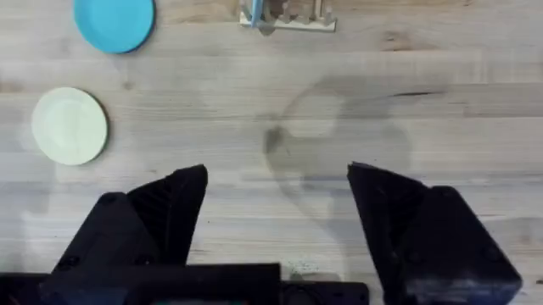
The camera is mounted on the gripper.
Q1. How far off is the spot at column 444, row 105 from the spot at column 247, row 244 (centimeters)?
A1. My estimate is 34.3 centimeters.

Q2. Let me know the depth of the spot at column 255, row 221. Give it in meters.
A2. Looks like 0.463 meters.

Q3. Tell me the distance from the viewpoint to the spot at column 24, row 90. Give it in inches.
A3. Somewhere near 18.3 inches.

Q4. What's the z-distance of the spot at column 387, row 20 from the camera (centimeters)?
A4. 41.5 centimeters from the camera.

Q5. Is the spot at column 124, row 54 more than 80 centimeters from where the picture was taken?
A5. No.

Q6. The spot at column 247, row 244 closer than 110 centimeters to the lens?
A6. Yes.

